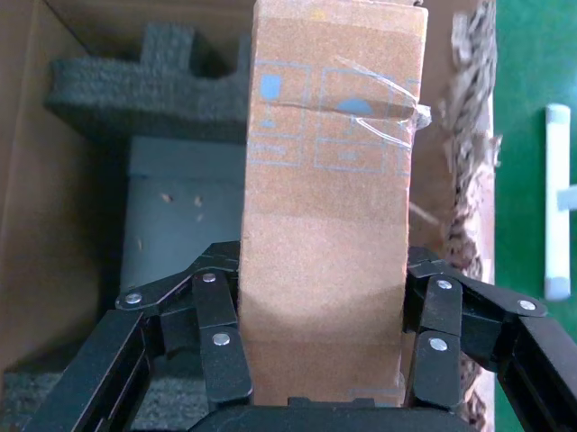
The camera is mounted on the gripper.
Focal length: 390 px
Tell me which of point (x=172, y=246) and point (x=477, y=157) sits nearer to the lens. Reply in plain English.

Depth-wise, of point (x=172, y=246) and point (x=477, y=157), the nearer is point (x=477, y=157).

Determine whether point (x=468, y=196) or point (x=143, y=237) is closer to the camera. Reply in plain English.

From the camera's viewpoint, the closer of point (x=468, y=196) and point (x=143, y=237) is point (x=468, y=196).

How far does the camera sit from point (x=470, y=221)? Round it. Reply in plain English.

In this image, the depth of point (x=470, y=221) is roughly 21 cm.

